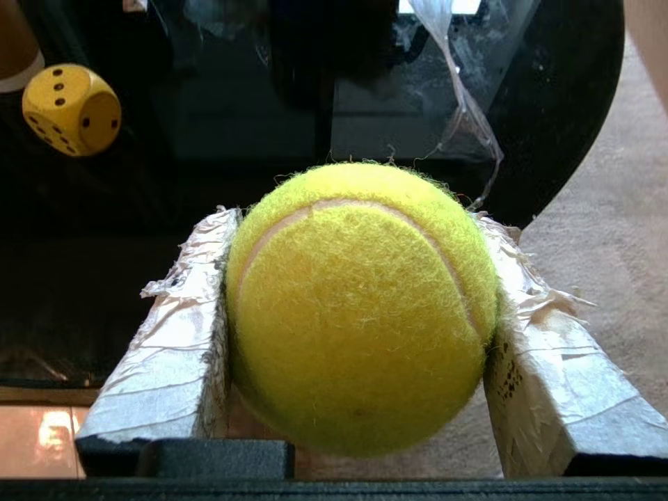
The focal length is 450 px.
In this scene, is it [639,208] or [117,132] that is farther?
[639,208]

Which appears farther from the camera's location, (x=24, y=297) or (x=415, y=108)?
(x=415, y=108)

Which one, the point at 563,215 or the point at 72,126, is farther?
the point at 563,215

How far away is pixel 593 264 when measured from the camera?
0.795m

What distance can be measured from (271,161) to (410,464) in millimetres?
505

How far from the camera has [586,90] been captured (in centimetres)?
40.3

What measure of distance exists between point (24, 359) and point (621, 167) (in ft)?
3.289

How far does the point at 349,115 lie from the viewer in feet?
1.239

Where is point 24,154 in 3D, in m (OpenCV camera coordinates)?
(-0.246, -0.076, 0.343)

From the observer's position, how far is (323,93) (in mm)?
387

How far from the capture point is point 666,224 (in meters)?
0.840

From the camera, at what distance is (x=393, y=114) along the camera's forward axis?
1.244 ft

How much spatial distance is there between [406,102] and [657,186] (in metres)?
0.738

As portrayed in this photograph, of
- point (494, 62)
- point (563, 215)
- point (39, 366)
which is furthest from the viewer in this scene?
point (563, 215)

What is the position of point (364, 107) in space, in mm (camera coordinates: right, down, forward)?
(26, -121, 382)

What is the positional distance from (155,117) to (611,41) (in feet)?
1.394

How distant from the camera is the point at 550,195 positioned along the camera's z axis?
0.356 metres

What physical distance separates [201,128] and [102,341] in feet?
0.601

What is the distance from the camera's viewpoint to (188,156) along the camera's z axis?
1.150ft

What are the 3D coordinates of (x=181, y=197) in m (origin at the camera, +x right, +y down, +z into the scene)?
(-0.116, -0.040, 0.334)

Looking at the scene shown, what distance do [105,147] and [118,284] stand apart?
12.0cm

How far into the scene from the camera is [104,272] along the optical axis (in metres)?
0.303

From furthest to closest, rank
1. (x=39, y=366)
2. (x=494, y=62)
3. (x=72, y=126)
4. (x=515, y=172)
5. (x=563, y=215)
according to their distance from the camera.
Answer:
(x=563, y=215)
(x=494, y=62)
(x=515, y=172)
(x=72, y=126)
(x=39, y=366)
